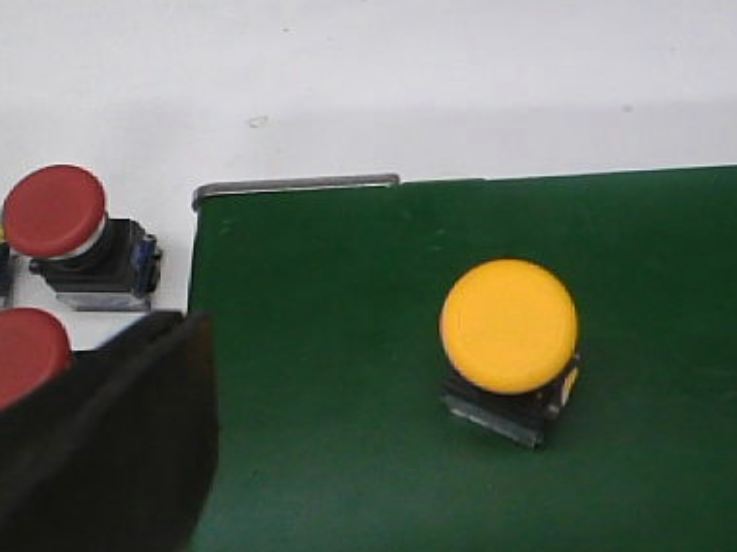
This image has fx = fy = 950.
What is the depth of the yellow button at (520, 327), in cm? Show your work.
Actual size ≈ 4.1 cm
Opposite edges: (442, 327), (577, 327)
Apparent size = 577 − 442 = 135 px
Depth = focal length × actual size ÷ apparent size = 950 × 4.1 ÷ 135 = 28.9 cm
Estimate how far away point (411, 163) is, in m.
0.447
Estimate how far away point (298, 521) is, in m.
0.307
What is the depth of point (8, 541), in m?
0.067
